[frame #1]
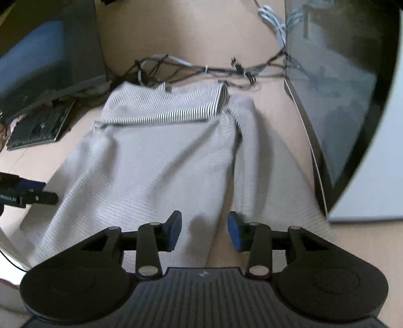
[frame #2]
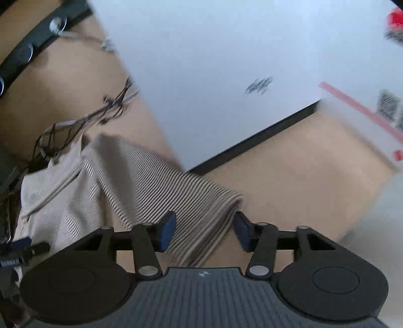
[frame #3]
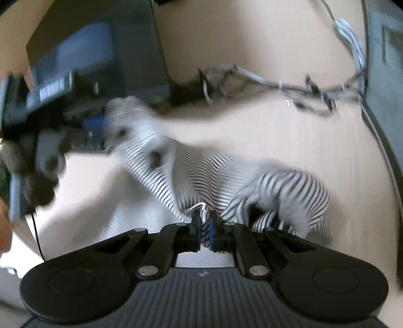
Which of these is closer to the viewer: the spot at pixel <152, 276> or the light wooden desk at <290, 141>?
spot at pixel <152, 276>
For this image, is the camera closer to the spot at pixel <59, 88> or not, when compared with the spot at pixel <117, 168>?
Yes.
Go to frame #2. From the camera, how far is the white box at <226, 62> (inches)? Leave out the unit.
6.1
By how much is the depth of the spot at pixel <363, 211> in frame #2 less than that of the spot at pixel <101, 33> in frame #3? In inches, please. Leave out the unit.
5.5
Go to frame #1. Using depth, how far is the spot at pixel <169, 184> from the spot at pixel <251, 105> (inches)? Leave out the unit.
7.1
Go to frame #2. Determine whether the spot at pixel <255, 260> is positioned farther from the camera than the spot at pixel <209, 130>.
No.
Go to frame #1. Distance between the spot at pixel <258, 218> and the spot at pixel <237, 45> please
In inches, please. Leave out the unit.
16.8
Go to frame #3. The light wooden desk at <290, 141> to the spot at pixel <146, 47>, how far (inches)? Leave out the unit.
11.2
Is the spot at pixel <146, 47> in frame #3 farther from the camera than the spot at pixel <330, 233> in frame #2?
Yes.
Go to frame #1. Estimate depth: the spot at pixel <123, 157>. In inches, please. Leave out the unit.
10.5
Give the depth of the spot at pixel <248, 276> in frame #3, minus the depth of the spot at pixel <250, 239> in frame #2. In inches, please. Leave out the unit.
-1.5
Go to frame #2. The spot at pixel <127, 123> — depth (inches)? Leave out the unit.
14.5
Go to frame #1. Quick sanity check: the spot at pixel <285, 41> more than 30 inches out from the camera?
No.
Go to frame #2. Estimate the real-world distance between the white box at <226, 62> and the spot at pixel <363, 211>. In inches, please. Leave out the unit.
7.4
